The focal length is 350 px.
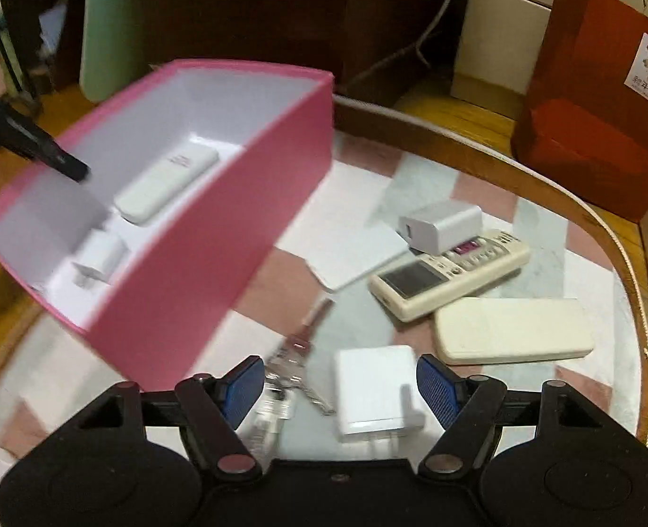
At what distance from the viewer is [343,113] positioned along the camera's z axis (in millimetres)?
353

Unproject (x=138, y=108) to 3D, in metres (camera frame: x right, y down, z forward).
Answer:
(-0.200, -0.169, 0.316)

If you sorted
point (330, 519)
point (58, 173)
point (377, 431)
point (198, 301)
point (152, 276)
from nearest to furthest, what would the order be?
point (330, 519)
point (152, 276)
point (377, 431)
point (198, 301)
point (58, 173)

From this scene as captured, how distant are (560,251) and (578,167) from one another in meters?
0.137

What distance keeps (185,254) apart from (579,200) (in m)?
0.398

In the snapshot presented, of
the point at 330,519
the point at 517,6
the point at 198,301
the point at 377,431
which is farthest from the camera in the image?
the point at 517,6

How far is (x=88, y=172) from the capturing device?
10.60 inches

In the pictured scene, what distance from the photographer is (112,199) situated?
331 mm

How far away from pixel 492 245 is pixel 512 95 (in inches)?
13.80

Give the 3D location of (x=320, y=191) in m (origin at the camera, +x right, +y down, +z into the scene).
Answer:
(-0.004, -0.072, 0.345)

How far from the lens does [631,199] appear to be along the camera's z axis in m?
0.327

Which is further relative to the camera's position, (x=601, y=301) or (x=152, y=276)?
(x=601, y=301)

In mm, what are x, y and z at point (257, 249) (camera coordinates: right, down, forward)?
(-51, -11, 271)

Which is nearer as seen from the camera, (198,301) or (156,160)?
(198,301)

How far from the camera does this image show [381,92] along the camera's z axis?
0.428 m

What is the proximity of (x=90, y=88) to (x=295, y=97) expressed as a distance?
0.494m

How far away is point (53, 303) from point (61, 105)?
0.654 m

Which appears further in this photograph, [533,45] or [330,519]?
[533,45]

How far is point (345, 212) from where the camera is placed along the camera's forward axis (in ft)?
1.069

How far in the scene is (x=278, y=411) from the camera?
0.213 metres

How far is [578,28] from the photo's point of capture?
233 mm

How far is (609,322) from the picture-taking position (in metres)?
0.247
